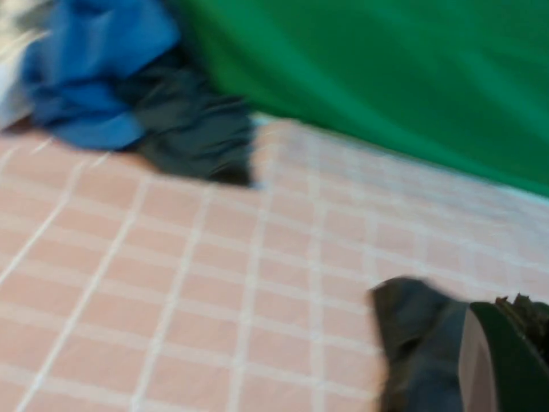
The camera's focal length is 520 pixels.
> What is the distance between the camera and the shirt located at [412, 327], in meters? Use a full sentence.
The shirt located at [412, 327] appears at a camera distance of 0.357 m.
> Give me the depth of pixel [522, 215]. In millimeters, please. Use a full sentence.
The camera is separated from pixel [522, 215] by 613 mm.
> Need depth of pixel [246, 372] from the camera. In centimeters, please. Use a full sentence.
Pixel [246, 372] has a depth from the camera of 30.1 cm.
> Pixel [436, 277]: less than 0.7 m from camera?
Yes.
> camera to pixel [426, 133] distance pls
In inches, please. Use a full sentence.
From where the picture was taken, pixel [426, 133] is about 26.0 in away.
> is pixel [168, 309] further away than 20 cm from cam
Yes.
